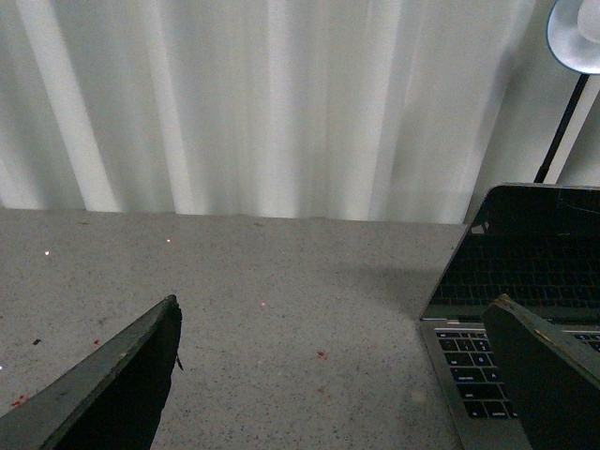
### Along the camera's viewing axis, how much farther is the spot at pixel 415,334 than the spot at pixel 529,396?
about 342 millimetres

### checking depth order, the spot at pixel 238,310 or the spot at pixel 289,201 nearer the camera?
the spot at pixel 238,310

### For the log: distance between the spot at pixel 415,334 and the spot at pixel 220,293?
about 236 millimetres

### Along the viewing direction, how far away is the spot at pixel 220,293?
about 464 millimetres

